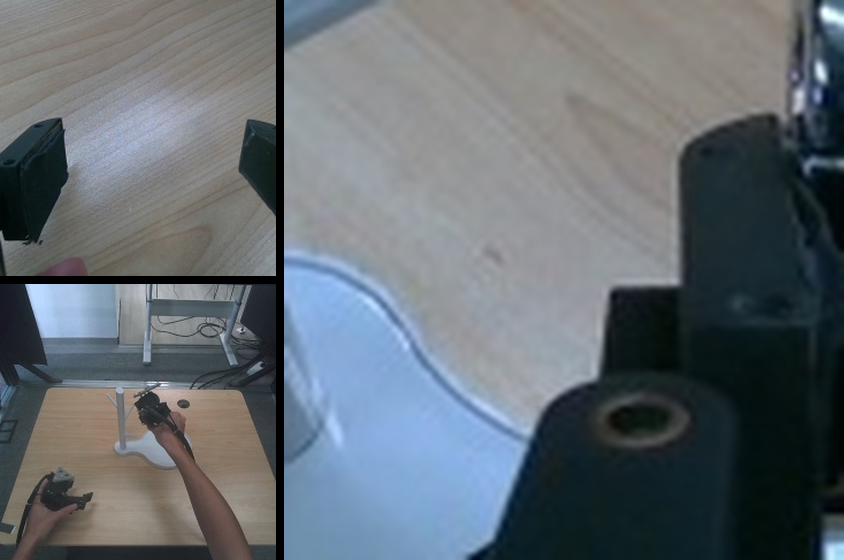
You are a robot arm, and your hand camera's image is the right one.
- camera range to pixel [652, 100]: 10.4 inches
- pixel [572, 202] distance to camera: 10.1 inches
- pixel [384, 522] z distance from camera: 8.8 inches
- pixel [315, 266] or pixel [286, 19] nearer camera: pixel [286, 19]
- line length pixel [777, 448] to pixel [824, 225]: 0.9 inches
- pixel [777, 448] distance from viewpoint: 3.1 inches
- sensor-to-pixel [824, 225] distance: 3.7 inches
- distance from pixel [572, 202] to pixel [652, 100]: 1.2 inches
